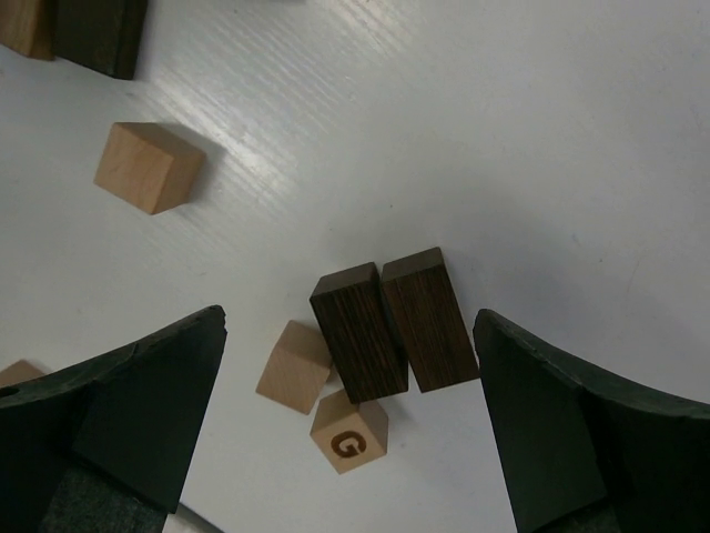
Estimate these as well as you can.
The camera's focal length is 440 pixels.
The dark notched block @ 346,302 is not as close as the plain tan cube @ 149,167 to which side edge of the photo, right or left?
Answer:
left
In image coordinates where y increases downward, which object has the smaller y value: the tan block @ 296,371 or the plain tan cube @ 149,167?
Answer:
the plain tan cube
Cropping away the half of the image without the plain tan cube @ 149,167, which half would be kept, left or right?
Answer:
left
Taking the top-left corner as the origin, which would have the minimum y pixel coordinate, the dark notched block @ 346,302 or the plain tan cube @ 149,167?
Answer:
the plain tan cube
